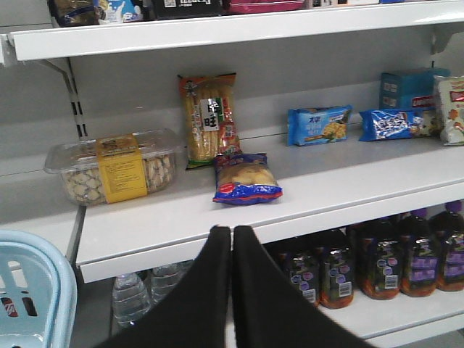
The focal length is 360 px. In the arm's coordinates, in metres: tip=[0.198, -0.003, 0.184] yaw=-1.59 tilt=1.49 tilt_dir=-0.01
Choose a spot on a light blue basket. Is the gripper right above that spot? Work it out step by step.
Light blue basket: pixel (38, 280)
Where the gripper would land: below the image
Offset right in the image ≈ -0.149 m
Offset up in the image ≈ 0.112 m
Image right, in the arm's axes = (cos(yaw), sin(yaw)) = (cos(-1.59), sin(-1.59)) = (-0.019, -1.000)
Image up, in the arm's axes = (-sin(yaw), cos(yaw)) = (1.000, -0.019)
Move = offset right * image right + offset up * image up = -0.149 * (-0.019, -1.000) + 0.112 * (1.000, -0.019) = (0.115, 0.147) m
Goal = tip + move = (0.198, -0.003) + (0.115, 0.147) = (0.313, 0.144) m
Length of the move = sqrt(0.115^2 + 0.147^2) = 0.187 m
Lined up (within 0.02 m)? 0.187 >= 0.02, so no
